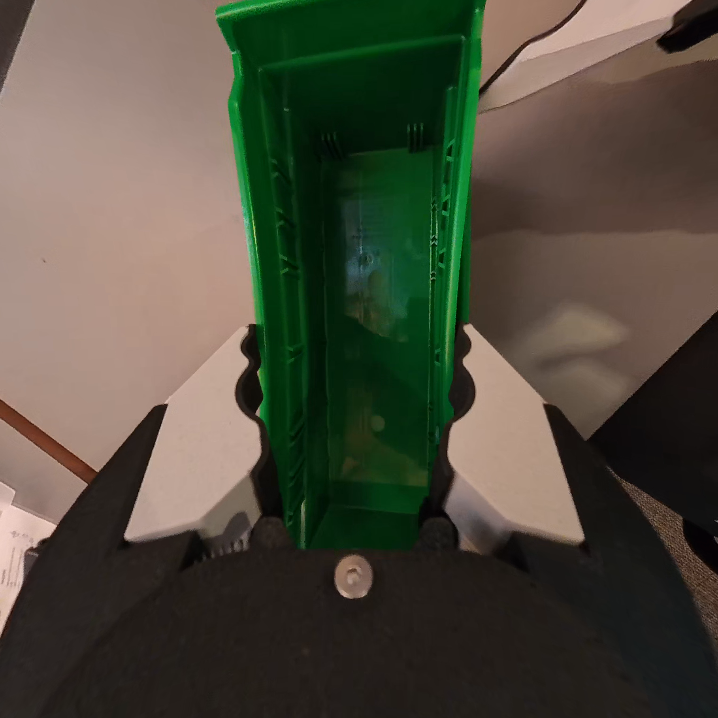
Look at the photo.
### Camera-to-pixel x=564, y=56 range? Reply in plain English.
Pixel x=564, y=56 sits 11.3 centimeters from the camera.

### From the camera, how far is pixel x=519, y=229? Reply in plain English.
The distance between the lens and pixel x=519, y=229 is 24.0 centimeters.

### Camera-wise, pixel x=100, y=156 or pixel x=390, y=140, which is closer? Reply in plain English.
Of pixel x=100, y=156 and pixel x=390, y=140, the lower depth value goes to pixel x=390, y=140.

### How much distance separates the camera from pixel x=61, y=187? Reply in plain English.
The depth of pixel x=61, y=187 is 27.7 centimeters.

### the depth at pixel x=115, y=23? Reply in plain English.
From the viewpoint of this photo, pixel x=115, y=23 is 24.8 centimeters away.

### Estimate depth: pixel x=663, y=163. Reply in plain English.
In this image, the depth of pixel x=663, y=163 is roughly 22.2 centimeters.

